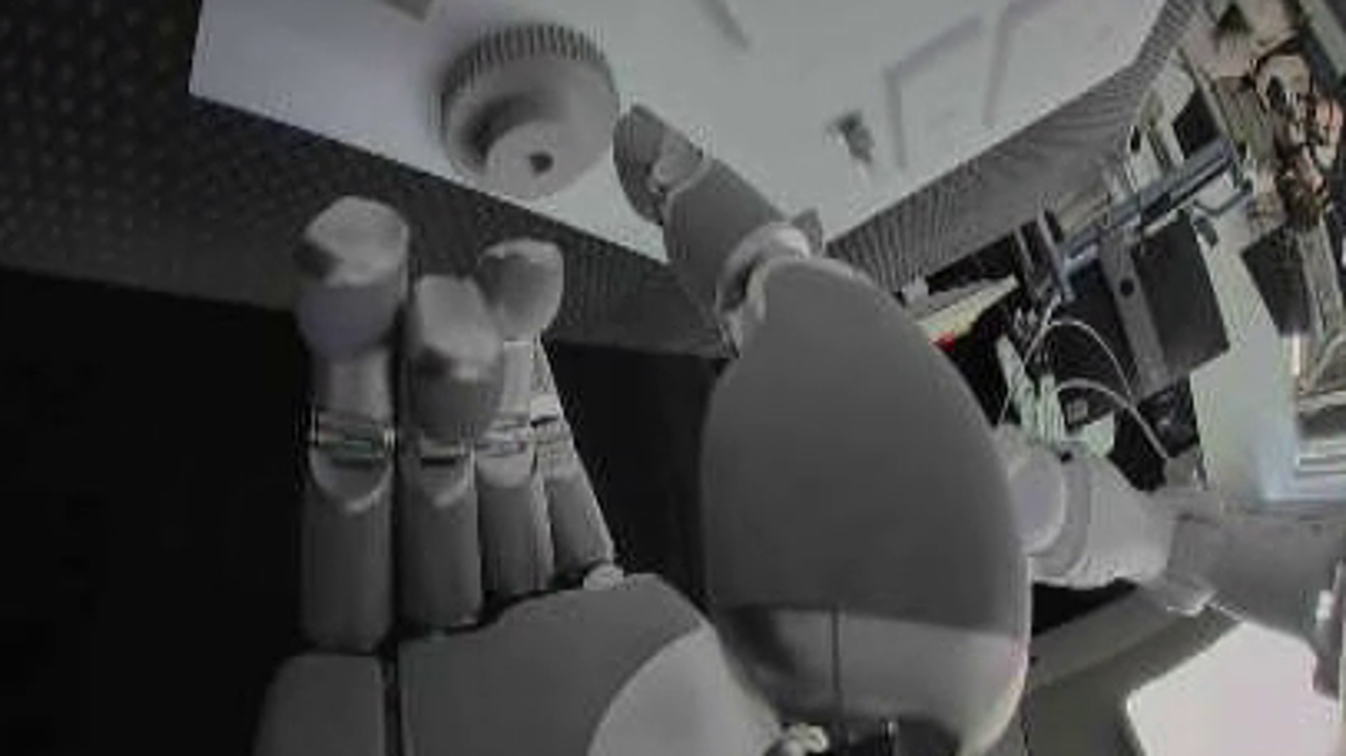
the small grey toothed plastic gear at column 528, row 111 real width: 0.054 m
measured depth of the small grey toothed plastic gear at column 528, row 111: 0.124 m
